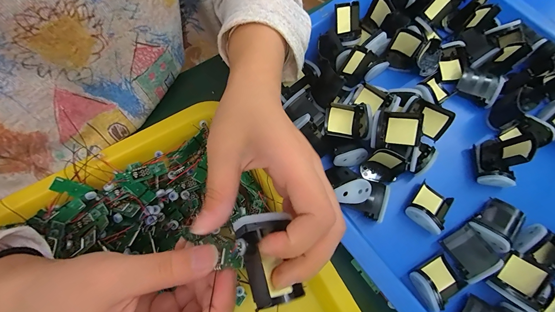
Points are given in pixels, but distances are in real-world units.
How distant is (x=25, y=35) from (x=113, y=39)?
59 millimetres

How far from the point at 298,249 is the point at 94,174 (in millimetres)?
210

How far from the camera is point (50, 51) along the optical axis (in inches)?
6.91

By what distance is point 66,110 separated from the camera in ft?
0.71

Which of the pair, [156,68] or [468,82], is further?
[468,82]

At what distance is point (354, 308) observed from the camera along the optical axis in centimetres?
20.7

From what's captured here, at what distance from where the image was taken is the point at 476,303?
22.4 centimetres

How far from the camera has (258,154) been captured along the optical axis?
5.62 inches

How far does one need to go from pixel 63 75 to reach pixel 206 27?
0.540 feet

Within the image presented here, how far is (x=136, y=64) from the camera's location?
0.766 feet

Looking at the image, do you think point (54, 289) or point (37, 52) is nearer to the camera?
point (54, 289)

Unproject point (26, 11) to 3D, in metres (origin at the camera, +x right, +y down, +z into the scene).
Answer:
(-0.145, -0.083, 0.150)

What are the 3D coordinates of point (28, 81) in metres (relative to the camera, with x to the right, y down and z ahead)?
(-0.177, -0.053, 0.184)

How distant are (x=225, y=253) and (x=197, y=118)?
0.15 meters

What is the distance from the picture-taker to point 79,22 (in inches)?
7.05

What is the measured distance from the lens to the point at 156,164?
24.4 centimetres

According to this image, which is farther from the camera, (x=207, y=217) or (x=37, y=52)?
(x=37, y=52)

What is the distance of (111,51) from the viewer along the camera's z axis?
21.4cm

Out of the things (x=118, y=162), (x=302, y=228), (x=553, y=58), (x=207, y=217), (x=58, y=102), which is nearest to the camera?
(x=302, y=228)

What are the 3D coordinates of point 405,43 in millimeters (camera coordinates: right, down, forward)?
(142, -125, 287)

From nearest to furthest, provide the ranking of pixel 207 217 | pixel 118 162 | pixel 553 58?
pixel 207 217 → pixel 118 162 → pixel 553 58

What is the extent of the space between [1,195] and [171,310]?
214mm

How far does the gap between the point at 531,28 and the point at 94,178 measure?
484 millimetres
